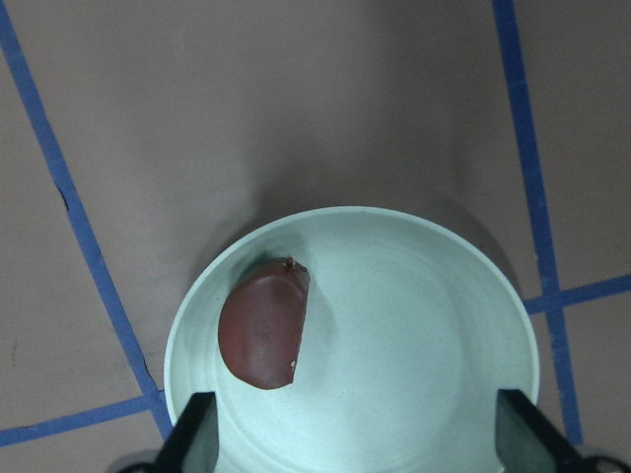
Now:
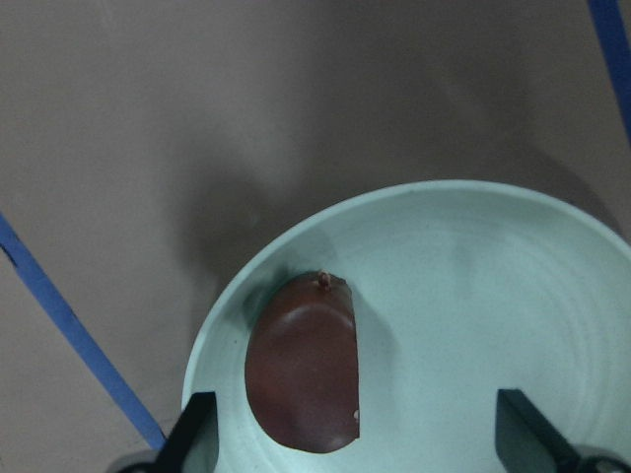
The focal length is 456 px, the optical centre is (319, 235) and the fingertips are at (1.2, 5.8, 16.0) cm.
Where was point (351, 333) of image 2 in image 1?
[301, 302]
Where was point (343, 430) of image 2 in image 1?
[282, 373]
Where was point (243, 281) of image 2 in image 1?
[230, 254]
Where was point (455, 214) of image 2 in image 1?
[395, 236]
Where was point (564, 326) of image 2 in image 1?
[463, 338]
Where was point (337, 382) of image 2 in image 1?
[283, 336]
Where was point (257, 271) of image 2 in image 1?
[243, 249]
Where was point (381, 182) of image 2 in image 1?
[345, 201]
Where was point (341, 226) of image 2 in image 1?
[310, 228]
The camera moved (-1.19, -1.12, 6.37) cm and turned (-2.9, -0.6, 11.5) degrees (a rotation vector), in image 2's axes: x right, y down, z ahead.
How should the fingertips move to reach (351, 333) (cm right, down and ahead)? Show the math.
In image 1: (301, 302)
Lens distortion: small
Without the rotation = (301, 302) rotated by (2.9, 0.6, -11.5) degrees = (317, 280)
Disparity in y = 280 - 333 = -53 px
Pixels from centre = 280 - 235 = 45 px
Depth = (focal length · move down - pixels from centre · move ahead) / disparity = (456 · (-1.12) - 45 · 6.37) / (-53) = (-510.72 - 286.65) / (-53) = -797.37 / (-53) = 15.0 cm
Right of the camera = (x - centre x) · depth / focal length = (351 - 319) · 15.0 / 456 = 1.1 cm
Down from the camera = (y - centre y) · depth / focal length = (333 - 235) · 15.0 / 456 = 3.2 cm
Offset = (right, down, depth) - fingertips = (1.1, 3.2, 15.0) - (1.2, 5.8, 16.0) = (-0.1, -2.6, -1.0) cm
Would closing now pinch that exact spot? no
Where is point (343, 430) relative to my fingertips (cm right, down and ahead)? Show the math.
In image 1: (282, 373)
Lens distortion: small
Without the rotation = (282, 373) rotated by (2.9, 0.6, -11.5) degrees = (313, 352)
Disparity in y = 352 - 430 = -78 px
Pixels from centre = 352 - 235 = 117 px
Depth = (focal length · move down - pixels from centre · move ahead) / disparity = (456 · (-1.12) - 117 · 6.37) / (-78) = (-510.72 - 745.29) / (-78) = -1256.01 / (-78) = 16.1 cm
Right of the camera = (x - centre x) · depth / focal length = (343 - 319) · 16.1 / 456 = 0.8 cm
Down from the camera = (y - centre y) · depth / focal length = (430 - 235) · 16.1 / 456 = 6.9 cm
Offset = (right, down, depth) - fingertips = (0.8, 6.9, 16.1) - (1.2, 5.8, 16.0) = (-0.4, 1.1, 0.1) cm
Would closing now pinch that exact spot? maybe
